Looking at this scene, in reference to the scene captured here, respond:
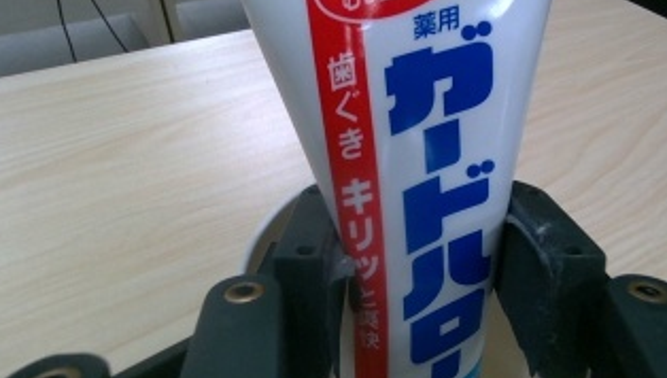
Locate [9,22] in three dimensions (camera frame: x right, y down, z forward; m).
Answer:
(-0.755, -0.391, 1.148)

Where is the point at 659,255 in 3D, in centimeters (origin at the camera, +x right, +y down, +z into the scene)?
(16.3, 3.4, 21.5)

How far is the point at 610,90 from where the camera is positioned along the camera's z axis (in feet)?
1.045

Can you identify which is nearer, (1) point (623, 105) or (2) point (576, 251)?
(2) point (576, 251)

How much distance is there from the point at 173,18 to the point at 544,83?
4.193 feet

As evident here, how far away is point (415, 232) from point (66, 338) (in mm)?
171

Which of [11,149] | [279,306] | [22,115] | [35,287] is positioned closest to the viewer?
[279,306]

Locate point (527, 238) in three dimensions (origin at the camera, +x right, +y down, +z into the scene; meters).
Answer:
(0.034, 0.009, 0.079)

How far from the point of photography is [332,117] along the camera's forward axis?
0.227 ft

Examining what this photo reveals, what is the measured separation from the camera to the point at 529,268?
78 mm

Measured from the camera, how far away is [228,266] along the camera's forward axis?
213mm

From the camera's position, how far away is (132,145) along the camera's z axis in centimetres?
27.2

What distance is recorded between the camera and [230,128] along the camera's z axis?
0.283 metres

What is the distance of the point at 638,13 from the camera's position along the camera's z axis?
16.27 inches

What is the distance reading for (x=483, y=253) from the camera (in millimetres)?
84

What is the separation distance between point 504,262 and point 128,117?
0.859 feet

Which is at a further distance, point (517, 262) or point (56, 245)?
point (56, 245)

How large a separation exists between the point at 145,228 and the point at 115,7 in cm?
122.6

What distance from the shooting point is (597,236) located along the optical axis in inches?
8.81

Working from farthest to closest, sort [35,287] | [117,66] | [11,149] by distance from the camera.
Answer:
1. [117,66]
2. [11,149]
3. [35,287]

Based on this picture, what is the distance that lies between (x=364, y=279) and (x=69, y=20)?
137.6 cm

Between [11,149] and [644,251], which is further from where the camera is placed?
[11,149]

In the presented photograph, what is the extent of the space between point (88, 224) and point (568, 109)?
0.295 meters
